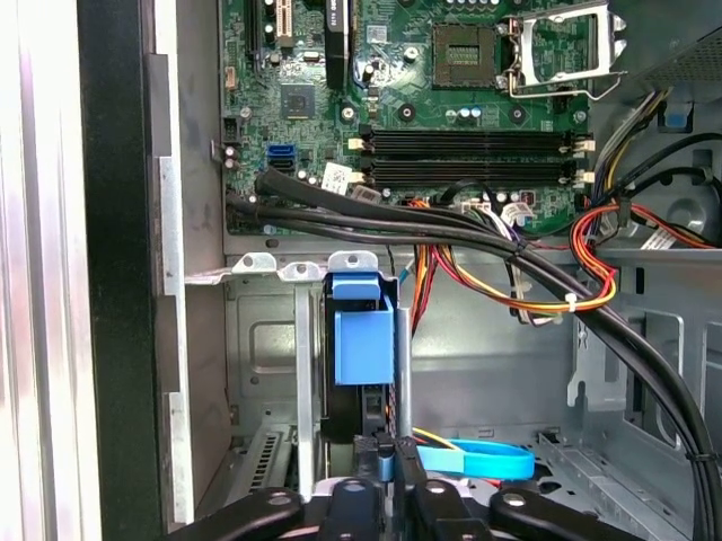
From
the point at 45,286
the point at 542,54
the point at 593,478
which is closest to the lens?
the point at 45,286

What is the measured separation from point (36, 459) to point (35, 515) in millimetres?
18

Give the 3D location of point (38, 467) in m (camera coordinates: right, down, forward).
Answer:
(-0.100, 0.060, 0.137)

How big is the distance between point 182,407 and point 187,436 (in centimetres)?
1.0

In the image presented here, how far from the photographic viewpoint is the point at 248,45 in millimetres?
282

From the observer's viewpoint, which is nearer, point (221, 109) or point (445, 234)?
point (445, 234)

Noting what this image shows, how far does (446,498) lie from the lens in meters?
0.103

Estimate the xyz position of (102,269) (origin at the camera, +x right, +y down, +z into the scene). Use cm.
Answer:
(-7.9, -0.2, 13.4)

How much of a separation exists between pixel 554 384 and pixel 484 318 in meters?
0.073

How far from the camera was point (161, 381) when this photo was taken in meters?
0.142

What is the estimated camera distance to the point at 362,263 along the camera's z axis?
156 millimetres

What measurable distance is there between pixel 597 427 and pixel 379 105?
0.855 feet

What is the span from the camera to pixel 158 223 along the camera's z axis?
0.139 m

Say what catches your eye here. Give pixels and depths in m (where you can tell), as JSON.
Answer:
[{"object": "flat blue cable", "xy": [480, 460]}, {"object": "disk", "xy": [363, 339], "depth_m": 0.159}]

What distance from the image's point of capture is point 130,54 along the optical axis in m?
0.131

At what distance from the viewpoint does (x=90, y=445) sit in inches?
5.44

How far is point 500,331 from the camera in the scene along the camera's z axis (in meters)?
0.323

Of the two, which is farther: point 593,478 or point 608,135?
point 608,135
